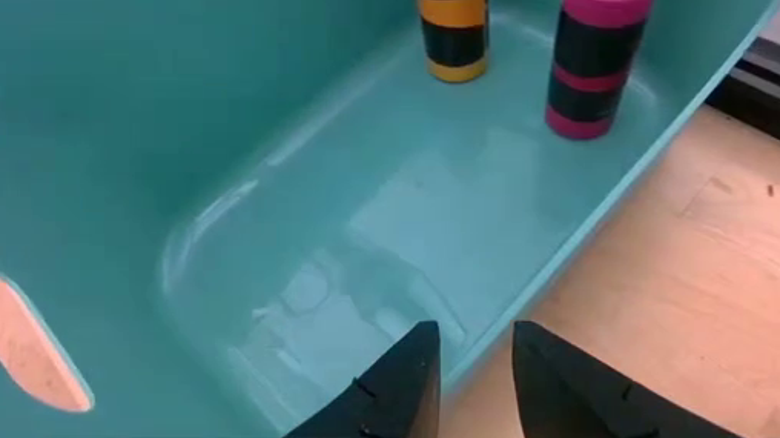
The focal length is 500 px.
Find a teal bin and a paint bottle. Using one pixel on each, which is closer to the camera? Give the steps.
Teal bin: at (241, 197), depth ≈ 24.6 cm
Paint bottle: at (610, 0), depth ≈ 17.3 cm
Compare the depths: 17.3 < 24.6
Closer: paint bottle
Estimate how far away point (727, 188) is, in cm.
21.8
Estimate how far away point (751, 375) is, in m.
0.181
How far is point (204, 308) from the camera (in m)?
0.222
